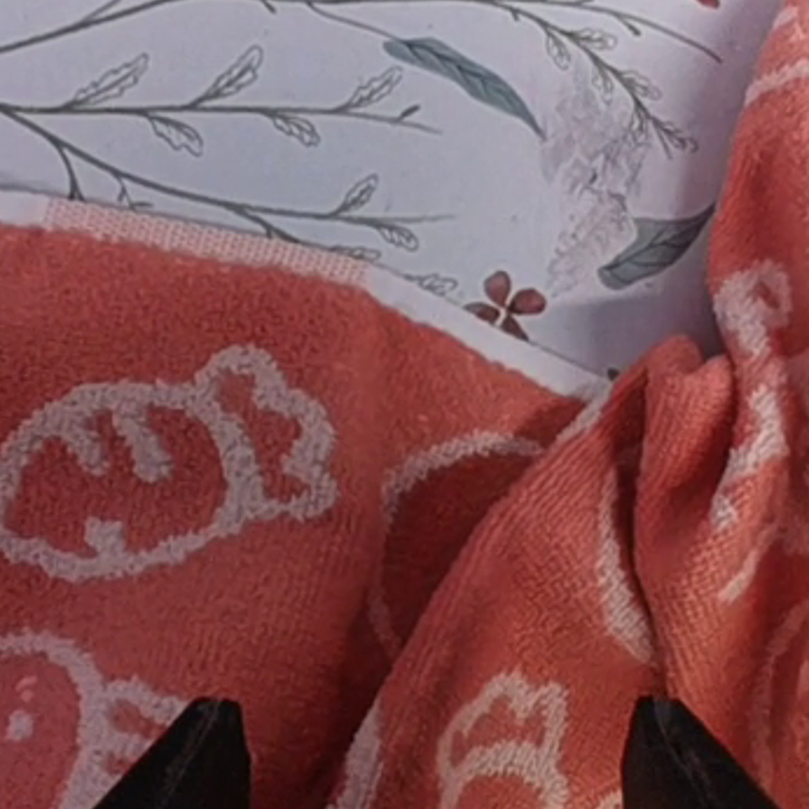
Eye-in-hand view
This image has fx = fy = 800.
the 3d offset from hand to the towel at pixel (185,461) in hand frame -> 4.3 cm left, 1.2 cm up and 4.6 cm forward.
